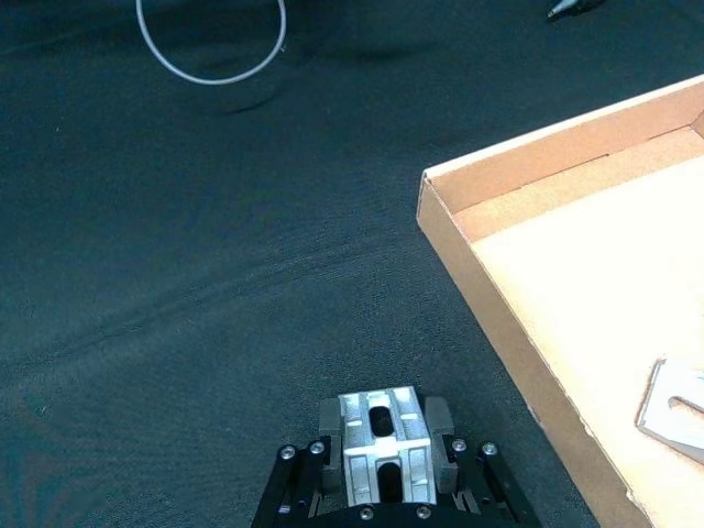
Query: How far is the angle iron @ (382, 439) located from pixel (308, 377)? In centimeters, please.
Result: Approximately 5.6 centimeters.
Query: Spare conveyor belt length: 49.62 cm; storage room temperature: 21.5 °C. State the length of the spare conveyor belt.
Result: 49.62 cm
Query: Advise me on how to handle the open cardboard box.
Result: Hold it gently by its side walls so the cardboard doesn't bend or crush.
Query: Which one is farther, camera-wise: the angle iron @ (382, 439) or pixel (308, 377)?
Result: Pixel (308, 377).
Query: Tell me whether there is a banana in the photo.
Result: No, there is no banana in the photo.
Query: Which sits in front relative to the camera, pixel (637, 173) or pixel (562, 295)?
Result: Pixel (562, 295).
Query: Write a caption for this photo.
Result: A robot gripper holds a silver metal part over a dark cloth beside an open cardboard box.
